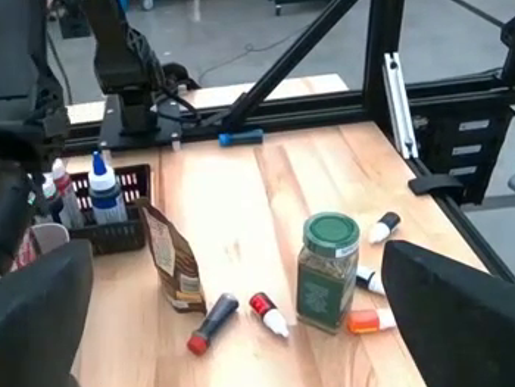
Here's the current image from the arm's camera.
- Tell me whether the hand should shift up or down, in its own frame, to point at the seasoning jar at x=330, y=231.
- Down
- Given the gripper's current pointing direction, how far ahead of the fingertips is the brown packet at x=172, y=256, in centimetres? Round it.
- Roughly 29 centimetres
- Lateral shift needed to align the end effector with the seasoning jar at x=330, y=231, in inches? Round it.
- Right: 4 inches
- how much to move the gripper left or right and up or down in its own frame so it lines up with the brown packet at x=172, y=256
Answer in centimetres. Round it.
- Left: 3 centimetres and down: 16 centimetres
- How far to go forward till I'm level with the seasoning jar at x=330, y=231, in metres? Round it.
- Roughly 0.26 metres
